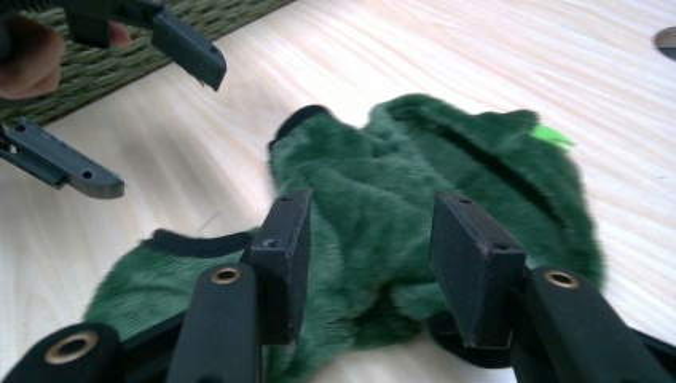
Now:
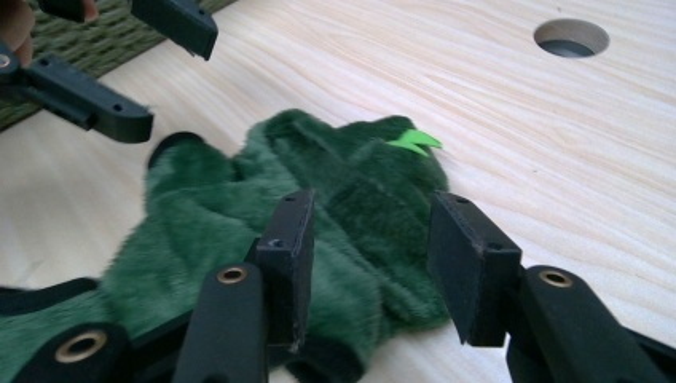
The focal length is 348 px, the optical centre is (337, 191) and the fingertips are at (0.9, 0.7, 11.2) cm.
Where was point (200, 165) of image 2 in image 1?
[339, 138]
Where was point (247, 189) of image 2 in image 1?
[391, 166]
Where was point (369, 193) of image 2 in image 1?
[492, 183]
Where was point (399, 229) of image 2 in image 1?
[527, 219]
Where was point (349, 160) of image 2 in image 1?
[498, 148]
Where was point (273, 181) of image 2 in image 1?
[411, 161]
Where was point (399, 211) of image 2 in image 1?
[524, 203]
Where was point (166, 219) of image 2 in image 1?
[312, 186]
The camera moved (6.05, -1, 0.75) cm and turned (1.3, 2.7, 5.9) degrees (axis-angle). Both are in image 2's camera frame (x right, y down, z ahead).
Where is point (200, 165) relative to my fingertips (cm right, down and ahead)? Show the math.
Same point in image 1: (339, 138)
Lens distortion: small
With the camera's turn undone = (339, 138) rotated by (-1.3, -2.7, -5.9) degrees = (318, 147)
Shift in x = 318 − 200 = 118 px
Pixels from centre = 318 − 337 = -19 px
Depth = (focal length × move right − pixels from centre × move ahead) / shift = (348 × 6.05 − (-19) × 0.75) / 118 = (2105.4 − (-14.25)) / 118 = 2119.65 / 118 = 18.0 cm
Right of the camera = (x − centre x) × depth / focal length = (200 − 337) × 18.0 / 348 = -7.1 cm
Down from the camera = (y − centre y) × depth / focal length = (165 − 191) × 18.0 / 348 = -1.3 cm
Offset = (right, down, depth) − fingertips = (-7.1, -1.3, 18.0) − (0.9, 0.7, 11.2) = (-8.0, -2.0, 6.8) cm
Is that point where the fingertips would close? no
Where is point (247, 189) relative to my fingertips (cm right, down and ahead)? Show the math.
Same point in image 1: (391, 166)
Lens distortion: small
With the camera's turn undone = (391, 166) rotated by (-1.3, -2.7, -5.9) degrees = (372, 170)
Shift in x = 372 − 247 = 125 px
Pixels from centre = 372 − 337 = 35 px
Depth = (focal length × move right − pixels from centre × move ahead) / shift = (348 × 6.05 − 35 × 0.75) / 125 = (2105.4 − 26.25) / 125 = 2079.15 / 125 = 16.6 cm
Right of the camera = (x − centre x) × depth / focal length = (247 − 337) × 16.6 / 348 = -4.3 cm
Down from the camera = (y − centre y) × depth / focal length = (189 − 191) × 16.6 / 348 = -0.1 cm
Offset = (right, down, depth) − fingertips = (-4.3, -0.1, 16.6) − (0.9, 0.7, 11.2) = (-5.2, -0.8, 5.4) cm
Is that point where the fingertips would close? no
